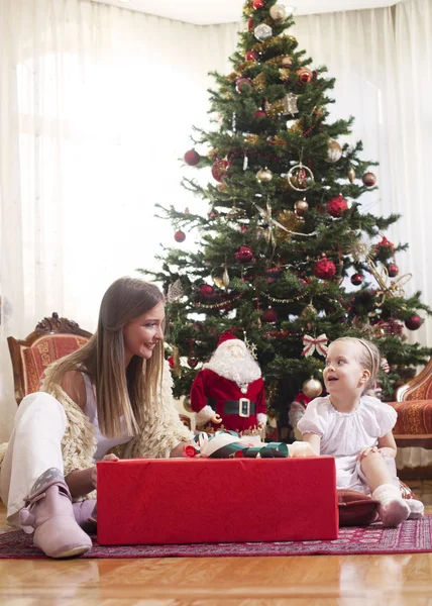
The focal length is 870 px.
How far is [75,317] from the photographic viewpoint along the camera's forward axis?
5.75 m

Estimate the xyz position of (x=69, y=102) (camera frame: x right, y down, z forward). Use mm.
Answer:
(-986, -1346, 5867)

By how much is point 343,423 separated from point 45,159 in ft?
10.9

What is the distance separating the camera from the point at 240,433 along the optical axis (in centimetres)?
443

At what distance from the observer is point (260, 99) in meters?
4.97

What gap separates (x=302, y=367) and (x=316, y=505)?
214 centimetres

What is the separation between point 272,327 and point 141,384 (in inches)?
73.7

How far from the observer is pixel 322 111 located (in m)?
5.13

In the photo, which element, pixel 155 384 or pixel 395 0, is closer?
pixel 155 384

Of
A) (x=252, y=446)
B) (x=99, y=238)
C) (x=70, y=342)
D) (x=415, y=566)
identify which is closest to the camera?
(x=415, y=566)

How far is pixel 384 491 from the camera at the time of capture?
2.76m

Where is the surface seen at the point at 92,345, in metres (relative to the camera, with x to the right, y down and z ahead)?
(-0.41, 0.14, 2.87)

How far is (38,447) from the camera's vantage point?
2400 mm

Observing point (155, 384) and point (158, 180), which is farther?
point (158, 180)

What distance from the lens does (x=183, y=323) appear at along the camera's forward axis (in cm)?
478

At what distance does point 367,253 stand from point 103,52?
2462 mm

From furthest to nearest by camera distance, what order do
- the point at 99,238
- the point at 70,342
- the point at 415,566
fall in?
the point at 99,238, the point at 70,342, the point at 415,566

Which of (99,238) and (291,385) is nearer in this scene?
(291,385)

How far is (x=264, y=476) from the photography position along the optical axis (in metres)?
2.46

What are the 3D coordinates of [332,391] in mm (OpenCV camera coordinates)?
(427, 324, 3203)

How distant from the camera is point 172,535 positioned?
2.48 metres

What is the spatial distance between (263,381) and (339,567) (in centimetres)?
281

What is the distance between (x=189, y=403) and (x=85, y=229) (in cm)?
165
